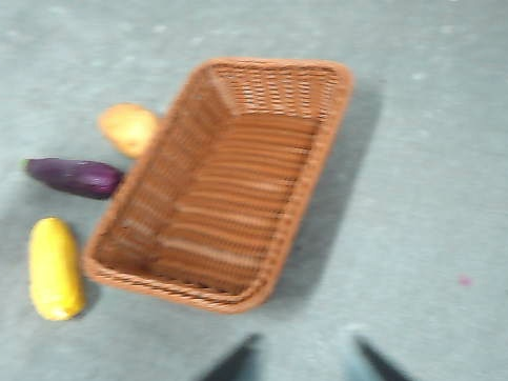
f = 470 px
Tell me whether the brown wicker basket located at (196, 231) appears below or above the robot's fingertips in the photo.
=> Above.
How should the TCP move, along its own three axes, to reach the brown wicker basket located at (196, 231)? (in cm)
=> Left by 11.9 cm, down by 8.7 cm and forward by 35.5 cm.
